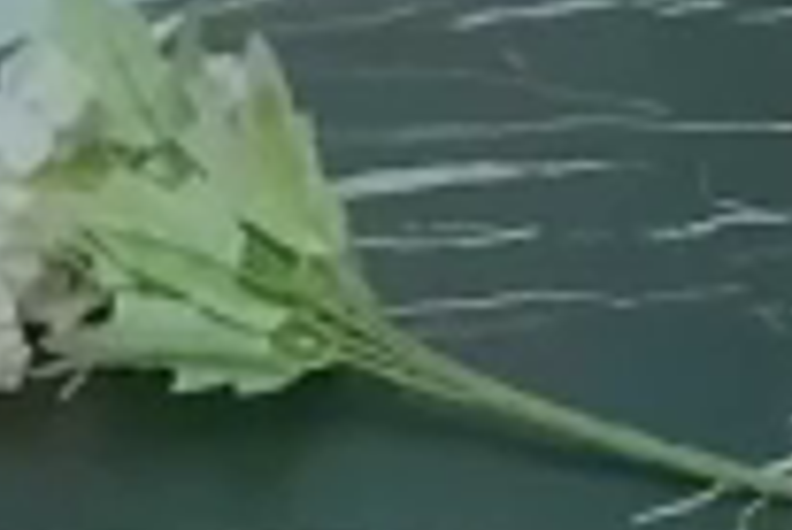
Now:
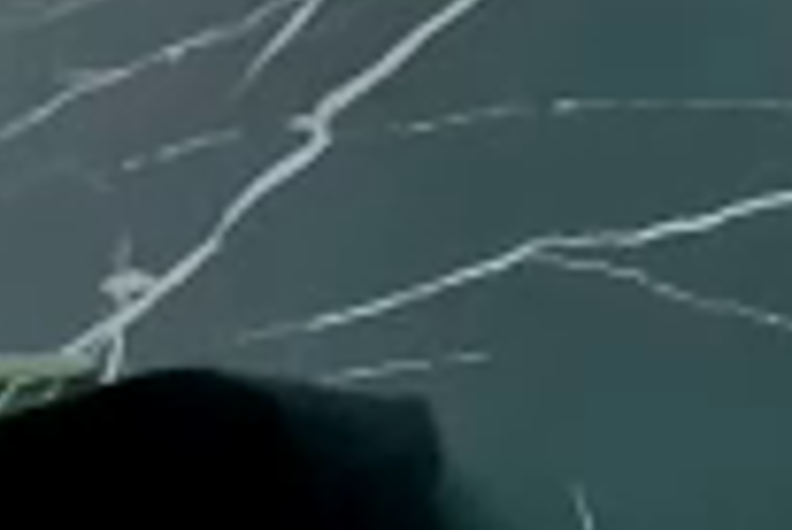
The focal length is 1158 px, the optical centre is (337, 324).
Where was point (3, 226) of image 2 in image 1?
[675, 330]
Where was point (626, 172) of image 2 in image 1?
out of view
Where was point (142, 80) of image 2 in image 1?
out of view
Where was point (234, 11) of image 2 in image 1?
out of view
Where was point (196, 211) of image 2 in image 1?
out of view
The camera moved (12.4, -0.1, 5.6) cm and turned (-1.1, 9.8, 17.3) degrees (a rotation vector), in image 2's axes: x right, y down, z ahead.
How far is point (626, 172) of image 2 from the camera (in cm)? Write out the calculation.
Same point in image 1: out of view, so can't triangulate
Estimated depth ≈ 22.5 cm
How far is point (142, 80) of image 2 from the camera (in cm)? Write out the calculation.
Same point in image 1: out of view, so can't triangulate
Estimated depth ≈ 32.1 cm
